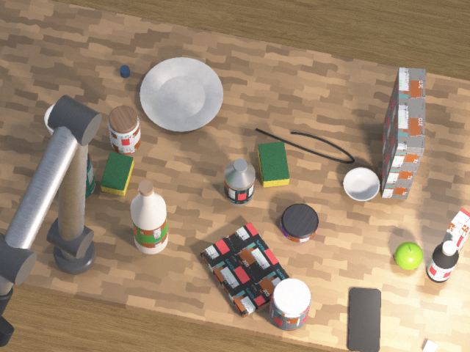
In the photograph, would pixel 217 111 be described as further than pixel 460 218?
Yes

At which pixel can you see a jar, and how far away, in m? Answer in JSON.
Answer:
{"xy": [124, 130], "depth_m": 3.059}

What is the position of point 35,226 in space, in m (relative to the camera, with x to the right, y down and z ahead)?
(-0.372, 0.095, 2.545)

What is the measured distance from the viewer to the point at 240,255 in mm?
3056

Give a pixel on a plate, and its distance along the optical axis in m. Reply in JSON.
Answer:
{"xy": [181, 94], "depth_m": 3.232}

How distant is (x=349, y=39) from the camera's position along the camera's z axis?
4.159 metres

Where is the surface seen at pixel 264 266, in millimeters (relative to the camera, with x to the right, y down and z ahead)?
(67, 203, 3046)

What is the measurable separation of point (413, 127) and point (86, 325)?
1.292 meters

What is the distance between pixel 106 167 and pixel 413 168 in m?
0.696

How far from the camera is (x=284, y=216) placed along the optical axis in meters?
3.080

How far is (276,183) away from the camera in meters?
3.133

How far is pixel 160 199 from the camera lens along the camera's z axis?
290.3 centimetres

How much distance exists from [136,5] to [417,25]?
867 mm

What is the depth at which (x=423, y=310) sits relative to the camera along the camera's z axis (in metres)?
3.034

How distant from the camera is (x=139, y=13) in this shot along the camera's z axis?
418.0 cm

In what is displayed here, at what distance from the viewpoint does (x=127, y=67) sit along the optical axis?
323.6 centimetres

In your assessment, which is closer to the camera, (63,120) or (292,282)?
(63,120)

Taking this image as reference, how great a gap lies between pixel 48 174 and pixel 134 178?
0.610 meters
